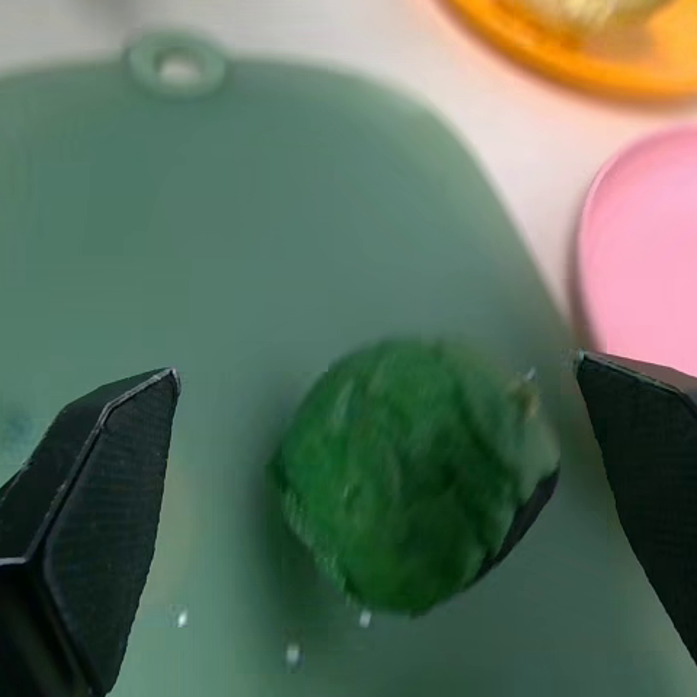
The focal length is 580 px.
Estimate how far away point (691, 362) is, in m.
0.196
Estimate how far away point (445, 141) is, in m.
0.226
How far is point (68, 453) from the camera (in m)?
0.067
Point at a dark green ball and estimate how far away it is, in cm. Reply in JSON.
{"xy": [414, 466], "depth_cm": 10.4}
